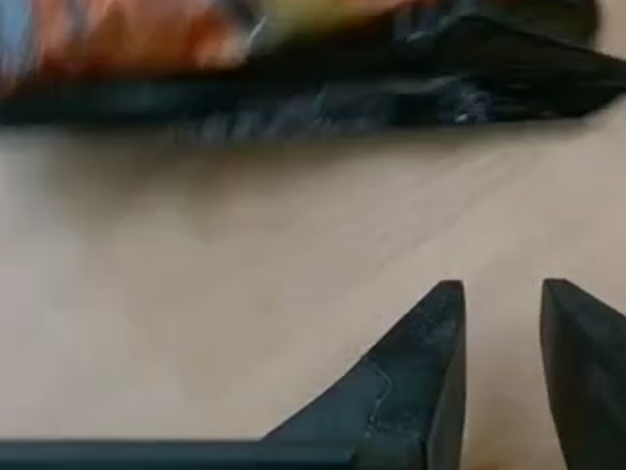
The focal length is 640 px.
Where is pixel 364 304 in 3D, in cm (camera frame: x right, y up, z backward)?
(1.0, -1.3, -12.4)

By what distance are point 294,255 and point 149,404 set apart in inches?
1.44

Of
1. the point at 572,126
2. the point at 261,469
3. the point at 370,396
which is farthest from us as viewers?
the point at 572,126

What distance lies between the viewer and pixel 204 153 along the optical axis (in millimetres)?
135

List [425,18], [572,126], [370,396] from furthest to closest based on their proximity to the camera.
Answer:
1. [572,126]
2. [425,18]
3. [370,396]

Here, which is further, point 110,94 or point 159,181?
point 159,181

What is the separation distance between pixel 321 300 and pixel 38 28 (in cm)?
6.6

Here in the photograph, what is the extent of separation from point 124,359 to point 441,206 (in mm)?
66

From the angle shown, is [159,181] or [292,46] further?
[159,181]

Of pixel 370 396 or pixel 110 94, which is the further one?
pixel 110 94

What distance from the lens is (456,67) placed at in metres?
0.113

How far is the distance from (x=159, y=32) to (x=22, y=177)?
4.8 cm

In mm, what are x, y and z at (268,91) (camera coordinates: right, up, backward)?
(-7, 25, -114)

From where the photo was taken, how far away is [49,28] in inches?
4.33

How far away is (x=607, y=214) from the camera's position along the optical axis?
0.404 ft

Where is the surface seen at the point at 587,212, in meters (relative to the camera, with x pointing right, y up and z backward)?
(0.057, 0.005, -0.123)

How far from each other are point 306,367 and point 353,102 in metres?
0.050

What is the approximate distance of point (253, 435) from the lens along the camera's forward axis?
12.0 centimetres

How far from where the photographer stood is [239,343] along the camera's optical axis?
124 mm

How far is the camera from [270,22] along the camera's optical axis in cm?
10.5

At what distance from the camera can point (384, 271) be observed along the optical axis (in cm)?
12.5

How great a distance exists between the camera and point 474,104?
12.0 cm
